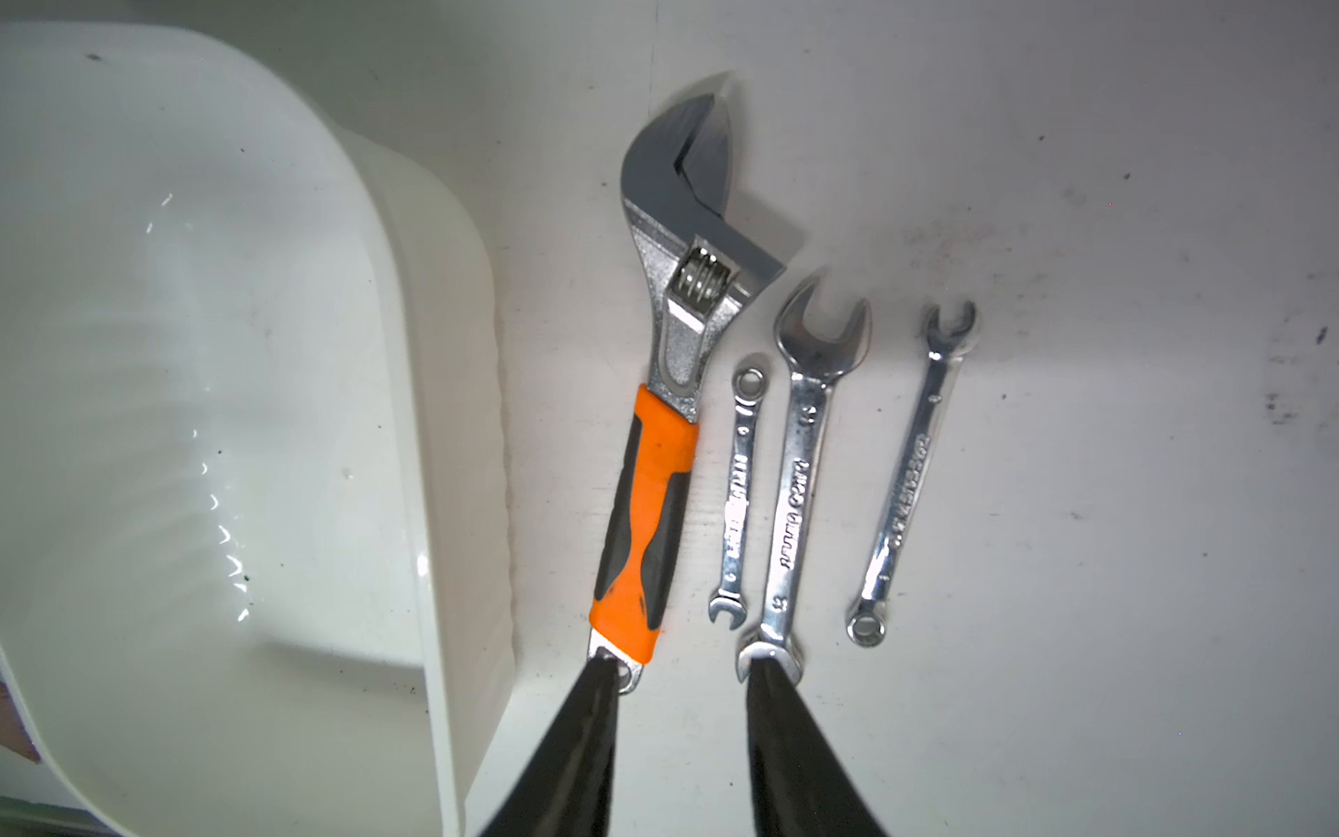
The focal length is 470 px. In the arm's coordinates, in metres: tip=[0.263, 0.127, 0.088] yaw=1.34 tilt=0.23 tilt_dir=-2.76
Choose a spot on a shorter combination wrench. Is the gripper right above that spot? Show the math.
Shorter combination wrench: pixel (950, 347)
Going straight down, the gripper lands at: (703, 500)
Gap right in the image ≈ 0.076 m
Gap up in the image ≈ 0.055 m
Image right, in the arm's axes = (cos(yaw), sin(yaw)) = (cos(1.34), sin(1.34)) = (0.229, 0.973)
Image up, in the arm's axes = (-sin(yaw), cos(yaw)) = (-0.973, 0.229)
Move = gap right * image right + gap up * image up = 0.076 * (0.229, 0.973) + 0.055 * (-0.973, 0.229) = (-0.036, 0.087) m
Target = tip + move = (0.263, 0.127) + (-0.036, 0.087) = (0.227, 0.214) m
Length of the move = sqrt((-0.036)^2 + 0.087^2) = 0.094 m
Lined up (within 0.02 m)? 0.094 >= 0.02, so no
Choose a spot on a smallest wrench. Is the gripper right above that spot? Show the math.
Smallest wrench: pixel (750, 379)
Going straight down, the gripper lands at: (703, 500)
Gap right in the image ≈ 0.014 m
Gap up in the image ≈ 0.043 m
Image right, in the arm's axes = (cos(yaw), sin(yaw)) = (cos(1.34), sin(1.34)) = (0.229, 0.973)
Image up, in the arm's axes = (-sin(yaw), cos(yaw)) = (-0.973, 0.229)
Move = gap right * image right + gap up * image up = 0.014 * (0.229, 0.973) + 0.043 * (-0.973, 0.229) = (-0.039, 0.023) m
Target = tip + move = (0.263, 0.127) + (-0.039, 0.023) = (0.224, 0.150) m
Length of the move = sqrt((-0.039)^2 + 0.023^2) = 0.045 m
Lined up (within 0.02 m)? 0.045 >= 0.02, so no
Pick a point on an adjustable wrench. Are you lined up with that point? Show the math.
Adjustable wrench: pixel (708, 271)
Going straight down, the gripper lands at: (703, 500)
Gap right in the image ≈ 0.001 m
Gap up in the image ≈ 0.076 m
Image right, in the arm's axes = (cos(yaw), sin(yaw)) = (cos(1.34), sin(1.34)) = (0.229, 0.973)
Image up, in the arm's axes = (-sin(yaw), cos(yaw)) = (-0.973, 0.229)
Move = gap right * image right + gap up * image up = 0.001 * (0.229, 0.973) + 0.076 * (-0.973, 0.229) = (-0.074, 0.018) m
Target = tip + move = (0.263, 0.127) + (-0.074, 0.018) = (0.189, 0.145) m
Length of the move = sqrt((-0.074)^2 + 0.018^2) = 0.076 m
Lined up (within 0.02 m)? 0.076 >= 0.02, so no
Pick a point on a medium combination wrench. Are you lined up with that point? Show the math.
Medium combination wrench: pixel (820, 361)
Going straight down, the gripper lands at: (703, 500)
Gap right in the image ≈ 0.037 m
Gap up in the image ≈ 0.050 m
Image right, in the arm's axes = (cos(yaw), sin(yaw)) = (cos(1.34), sin(1.34)) = (0.229, 0.973)
Image up, in the arm's axes = (-sin(yaw), cos(yaw)) = (-0.973, 0.229)
Move = gap right * image right + gap up * image up = 0.037 * (0.229, 0.973) + 0.050 * (-0.973, 0.229) = (-0.040, 0.047) m
Target = tip + move = (0.263, 0.127) + (-0.040, 0.047) = (0.223, 0.174) m
Length of the move = sqrt((-0.040)^2 + 0.047^2) = 0.062 m
Lined up (within 0.02 m)? 0.062 >= 0.02, so no
